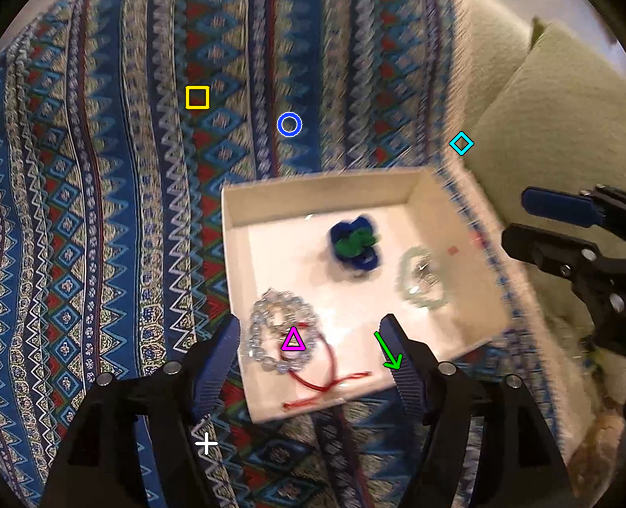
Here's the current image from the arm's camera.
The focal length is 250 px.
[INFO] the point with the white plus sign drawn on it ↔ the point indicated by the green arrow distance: 0.161 m
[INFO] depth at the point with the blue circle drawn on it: 0.249 m
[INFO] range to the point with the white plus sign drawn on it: 0.140 m
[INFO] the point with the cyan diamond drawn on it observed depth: 0.313 m
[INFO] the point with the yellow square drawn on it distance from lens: 0.197 m
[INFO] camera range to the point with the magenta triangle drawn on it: 0.191 m
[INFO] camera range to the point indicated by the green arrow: 0.088 m
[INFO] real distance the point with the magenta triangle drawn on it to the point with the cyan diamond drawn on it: 0.363 m
